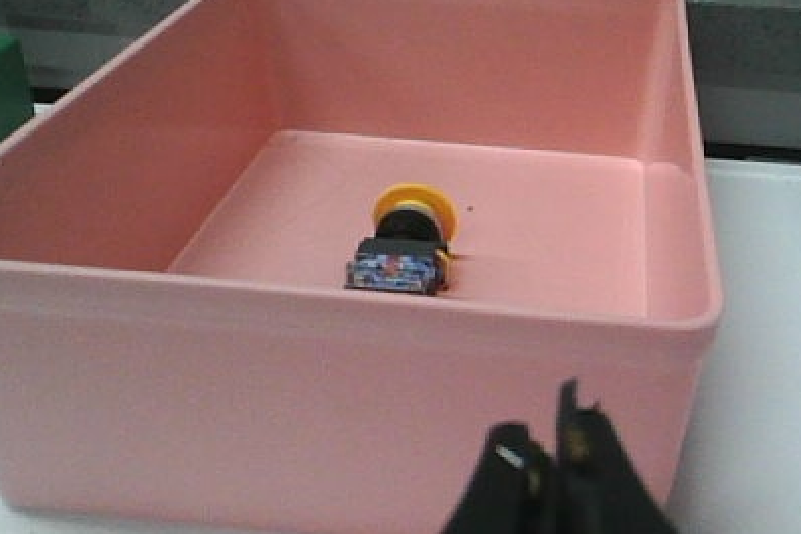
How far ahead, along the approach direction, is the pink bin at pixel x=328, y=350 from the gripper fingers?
Approx. 15.8 cm.
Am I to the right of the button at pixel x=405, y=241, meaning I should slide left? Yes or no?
Yes.
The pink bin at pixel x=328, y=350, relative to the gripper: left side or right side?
Left.
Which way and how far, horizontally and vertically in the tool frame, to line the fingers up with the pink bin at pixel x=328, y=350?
Left 6.3 cm, down 6.4 cm.
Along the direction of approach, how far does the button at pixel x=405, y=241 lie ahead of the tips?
Approx. 30.5 cm.
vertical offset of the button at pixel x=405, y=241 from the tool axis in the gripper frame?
Down 8.9 cm.
